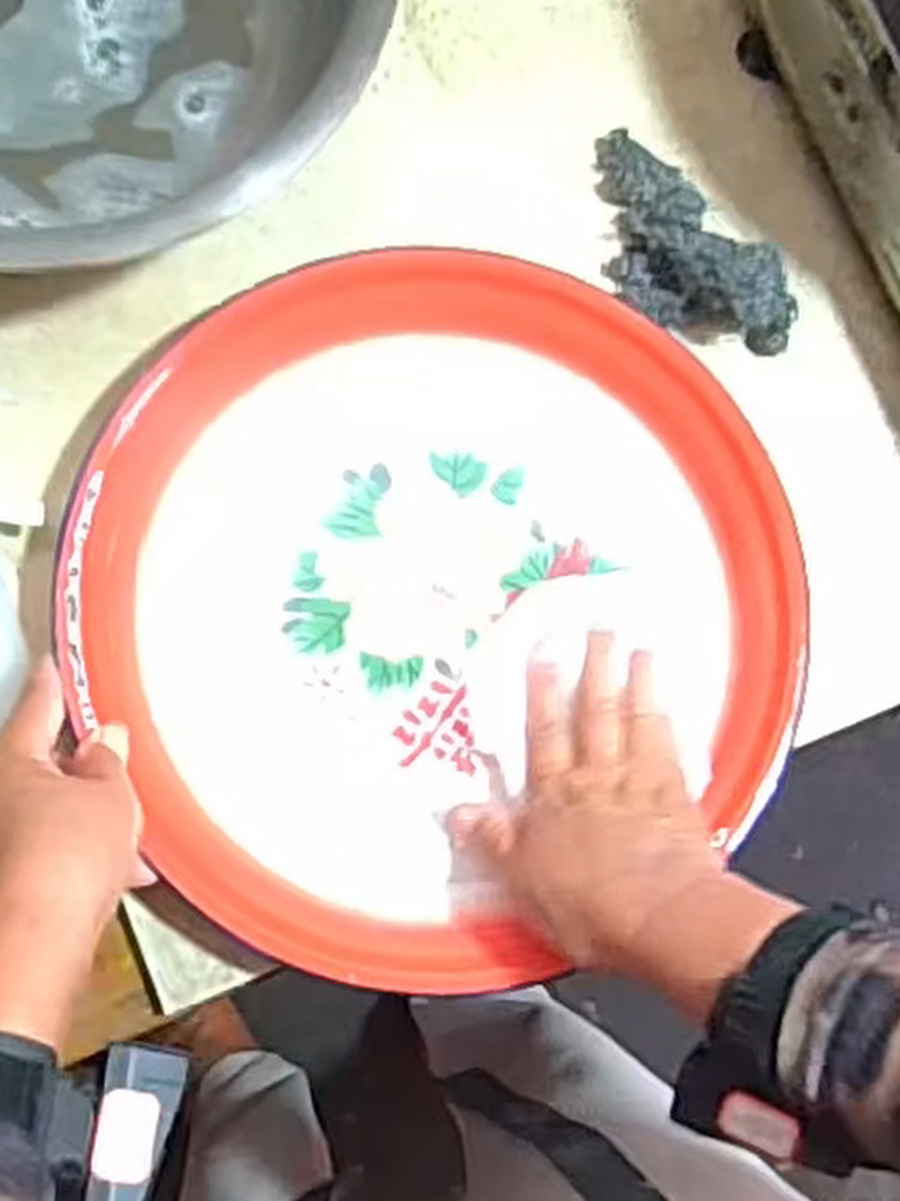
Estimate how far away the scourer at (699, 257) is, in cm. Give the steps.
Edges: (592, 167), (791, 331)
Physical size ≈ 13.2 cm
Size in the image = √((791 − 592)² + (331 − 167)²) = 258 px
Focal length ≈ 1230 px
Distance from the camera = focal length × physical size ÷ size in the image = 1230 × 13.2 ÷ 258 = 62.9 cm
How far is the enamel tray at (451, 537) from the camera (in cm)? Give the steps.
Edges: (51, 622), (808, 622)
Physical size ≈ 36.1 cm
Size in the image = 808 − 51 = 757 px
Distance from the camera = focal length × physical size ÷ size in the image = 1230 × 36.1 ÷ 757 = 58.7 cm
